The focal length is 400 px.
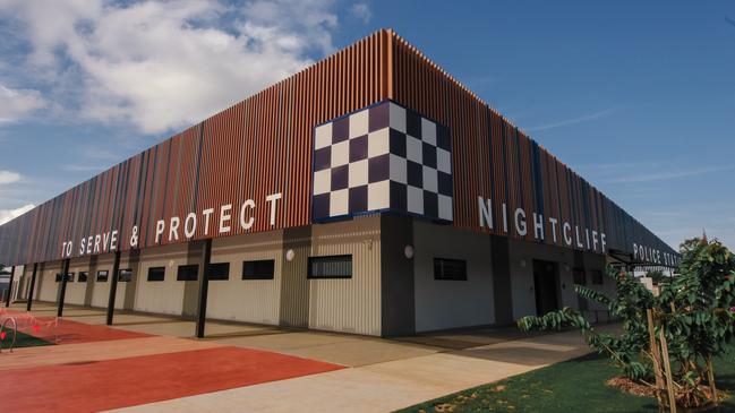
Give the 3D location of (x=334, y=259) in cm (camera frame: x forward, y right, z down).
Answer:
(1434, -117, 189)

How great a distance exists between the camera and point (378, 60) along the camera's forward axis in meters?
10.5

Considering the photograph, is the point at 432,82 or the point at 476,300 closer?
the point at 432,82

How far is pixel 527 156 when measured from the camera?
55.9 feet

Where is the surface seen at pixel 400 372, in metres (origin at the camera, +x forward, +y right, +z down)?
(7.61, 0.62, 3.14)

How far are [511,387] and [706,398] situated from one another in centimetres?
250

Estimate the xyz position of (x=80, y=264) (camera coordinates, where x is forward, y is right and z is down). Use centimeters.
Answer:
(3197, -2267, 457)

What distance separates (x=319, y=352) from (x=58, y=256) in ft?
85.0

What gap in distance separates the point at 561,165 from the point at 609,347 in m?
15.3

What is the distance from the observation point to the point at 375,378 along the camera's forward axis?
712cm

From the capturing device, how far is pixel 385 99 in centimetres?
999

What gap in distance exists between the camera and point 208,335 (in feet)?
44.2

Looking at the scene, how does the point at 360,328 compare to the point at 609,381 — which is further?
the point at 360,328

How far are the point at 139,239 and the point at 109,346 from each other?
8353 mm

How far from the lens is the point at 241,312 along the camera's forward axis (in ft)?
57.6

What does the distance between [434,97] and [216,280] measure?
44.6 feet

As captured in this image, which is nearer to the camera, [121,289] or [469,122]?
[469,122]

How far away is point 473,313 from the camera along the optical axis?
1630 cm

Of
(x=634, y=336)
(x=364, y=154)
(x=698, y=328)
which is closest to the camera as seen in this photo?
(x=698, y=328)

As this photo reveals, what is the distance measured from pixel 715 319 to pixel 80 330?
18186mm

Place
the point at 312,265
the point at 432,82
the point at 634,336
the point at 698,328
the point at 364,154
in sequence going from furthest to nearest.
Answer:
the point at 312,265 → the point at 432,82 → the point at 364,154 → the point at 634,336 → the point at 698,328

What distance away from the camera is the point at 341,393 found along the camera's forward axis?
20.2 feet

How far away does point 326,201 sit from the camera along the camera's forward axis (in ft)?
34.5
